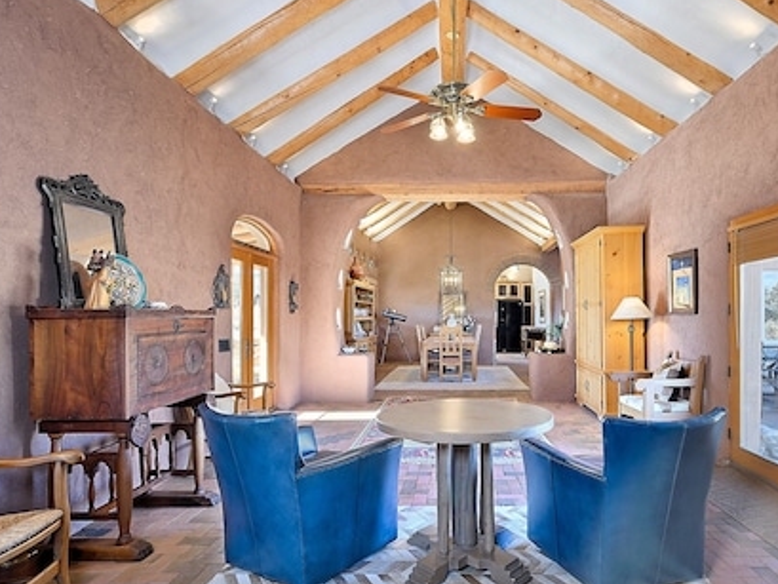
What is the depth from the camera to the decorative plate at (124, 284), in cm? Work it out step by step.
Edge pixels: (118, 253), (118, 306)
Physical span across the view ≈ 27.8 cm
Span in the image = 306 - 253 = 53 px
Focal length ≈ 540 px
Depth = focal length · physical span / span in the image = 540 · 27.8 / 53 = 283.2 cm
